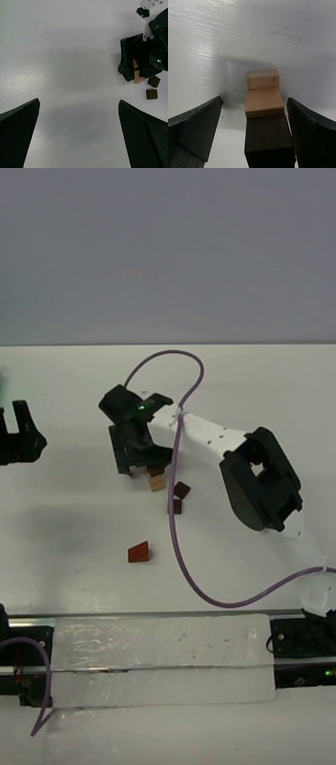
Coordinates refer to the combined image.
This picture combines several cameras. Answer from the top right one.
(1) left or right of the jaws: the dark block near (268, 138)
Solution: right
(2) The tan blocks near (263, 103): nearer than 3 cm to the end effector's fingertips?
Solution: no
